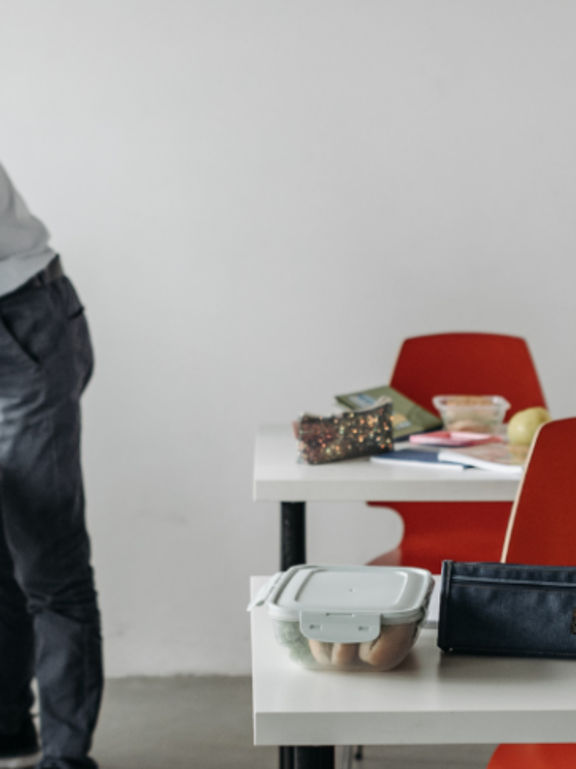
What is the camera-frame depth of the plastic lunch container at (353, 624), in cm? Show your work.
Edges: (251, 607), (428, 607)
True size across the line of sight ~ 17.2 cm
Apparent size = 428 - 251 = 177 px
Focal length ~ 1240 px
Distance = focal length * true size / apparent size = 1240 * 17.2 / 177 = 120.5 cm
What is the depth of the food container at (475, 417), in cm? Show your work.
Edges: (433, 405), (509, 407)
True size across the line of sight ~ 15.7 cm
Apparent size = sqrt((509 - 433)**2 + (407 - 405)**2) = 76 px
Distance = focal length * true size / apparent size = 1240 * 15.7 / 76 = 256.2 cm
